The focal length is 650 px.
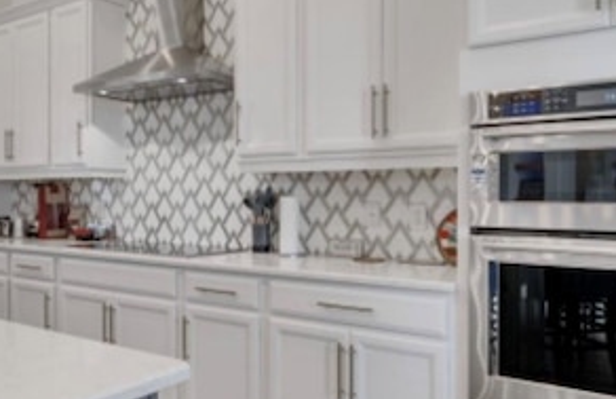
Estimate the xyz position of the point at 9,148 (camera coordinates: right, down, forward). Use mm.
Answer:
(-2055, -349, 4154)

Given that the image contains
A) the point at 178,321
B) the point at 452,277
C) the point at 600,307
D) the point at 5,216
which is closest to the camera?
the point at 600,307

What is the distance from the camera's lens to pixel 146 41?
3.91 meters

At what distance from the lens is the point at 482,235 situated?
7.52 ft

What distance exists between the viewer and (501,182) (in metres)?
2.26

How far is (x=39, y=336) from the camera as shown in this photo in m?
1.30

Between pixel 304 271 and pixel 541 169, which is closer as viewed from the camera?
pixel 541 169

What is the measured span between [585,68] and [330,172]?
1331mm

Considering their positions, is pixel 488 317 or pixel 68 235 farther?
pixel 68 235

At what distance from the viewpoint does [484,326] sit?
229 cm

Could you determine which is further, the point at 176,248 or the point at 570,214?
the point at 176,248

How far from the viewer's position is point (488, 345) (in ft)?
7.51

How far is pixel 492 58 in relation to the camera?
7.46 ft

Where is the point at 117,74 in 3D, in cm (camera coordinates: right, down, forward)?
(-104, -68, 336)

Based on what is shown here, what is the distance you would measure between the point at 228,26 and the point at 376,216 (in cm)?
135

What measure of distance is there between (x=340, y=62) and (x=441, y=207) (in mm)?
772

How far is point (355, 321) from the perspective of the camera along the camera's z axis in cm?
255

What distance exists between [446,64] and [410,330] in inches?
41.1

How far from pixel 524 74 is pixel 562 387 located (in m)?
0.98

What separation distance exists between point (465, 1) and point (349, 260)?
1.23 meters

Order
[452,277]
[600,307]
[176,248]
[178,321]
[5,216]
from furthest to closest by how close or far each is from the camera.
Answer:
[5,216] > [176,248] > [178,321] > [452,277] > [600,307]

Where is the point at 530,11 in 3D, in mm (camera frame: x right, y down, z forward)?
(683, -597, 2201)

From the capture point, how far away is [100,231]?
4064mm
